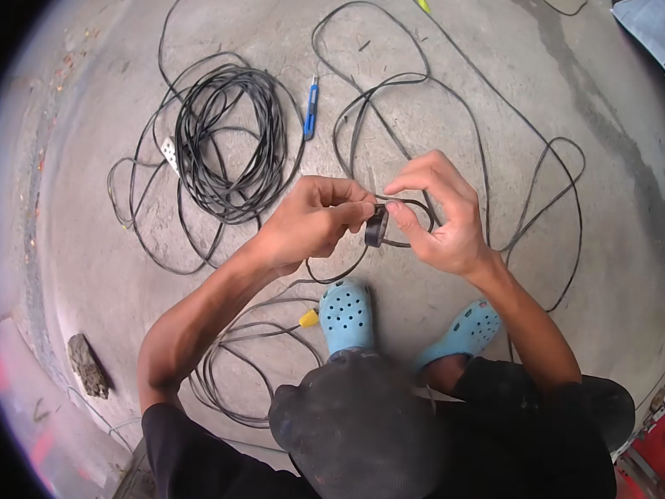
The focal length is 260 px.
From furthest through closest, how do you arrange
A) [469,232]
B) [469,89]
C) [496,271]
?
[469,89]
[496,271]
[469,232]

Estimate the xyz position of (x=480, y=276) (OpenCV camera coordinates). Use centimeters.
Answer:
(15.6, 2.8, 24.4)

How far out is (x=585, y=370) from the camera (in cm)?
53.8

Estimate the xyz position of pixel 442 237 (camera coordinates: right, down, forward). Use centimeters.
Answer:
(10.4, -1.2, 23.4)

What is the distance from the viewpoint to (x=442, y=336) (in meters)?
0.558

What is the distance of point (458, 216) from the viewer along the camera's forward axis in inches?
8.18

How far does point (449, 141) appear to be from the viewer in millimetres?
482

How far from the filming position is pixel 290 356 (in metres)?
0.605

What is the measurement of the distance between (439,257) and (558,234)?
54.2 centimetres

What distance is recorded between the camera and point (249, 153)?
0.520m

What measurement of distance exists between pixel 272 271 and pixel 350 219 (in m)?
0.089

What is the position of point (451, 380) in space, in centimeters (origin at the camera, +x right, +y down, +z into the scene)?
(23.9, 27.5, 45.4)

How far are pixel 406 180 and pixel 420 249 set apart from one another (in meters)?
0.068

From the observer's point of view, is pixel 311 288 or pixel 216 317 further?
pixel 311 288

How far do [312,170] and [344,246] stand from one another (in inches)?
6.83

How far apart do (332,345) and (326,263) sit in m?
0.177

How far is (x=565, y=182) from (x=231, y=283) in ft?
2.465

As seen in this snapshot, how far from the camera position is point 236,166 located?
0.529 meters

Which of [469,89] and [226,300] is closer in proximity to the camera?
[226,300]

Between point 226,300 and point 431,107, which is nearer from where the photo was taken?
point 226,300

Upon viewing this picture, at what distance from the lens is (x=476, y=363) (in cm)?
44.0

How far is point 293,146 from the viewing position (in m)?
0.511

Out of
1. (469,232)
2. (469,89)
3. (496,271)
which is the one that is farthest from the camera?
(469,89)
